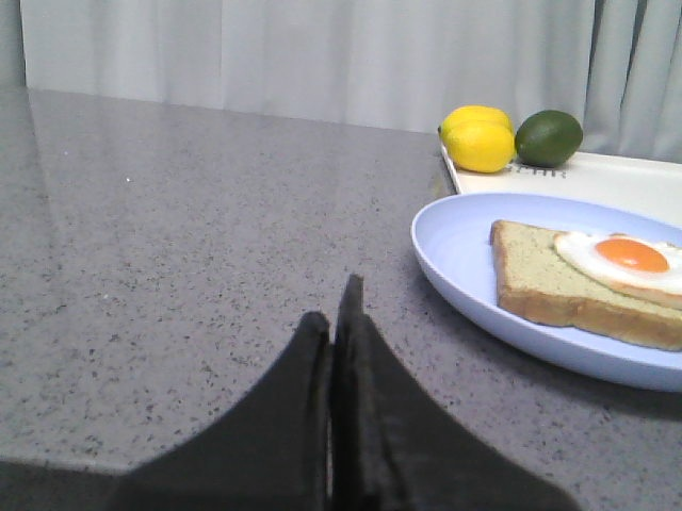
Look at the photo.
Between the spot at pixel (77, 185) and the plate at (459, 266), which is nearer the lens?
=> the plate at (459, 266)
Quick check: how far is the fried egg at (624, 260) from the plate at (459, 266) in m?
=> 0.097 m
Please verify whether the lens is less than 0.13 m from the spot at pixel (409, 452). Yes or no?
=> yes
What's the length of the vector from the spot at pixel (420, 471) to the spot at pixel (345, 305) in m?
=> 0.064 m
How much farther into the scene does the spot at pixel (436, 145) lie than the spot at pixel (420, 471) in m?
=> 0.641 m
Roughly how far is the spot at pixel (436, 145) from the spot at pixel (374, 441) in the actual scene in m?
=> 0.659 m
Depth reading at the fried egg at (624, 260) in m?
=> 0.311 m
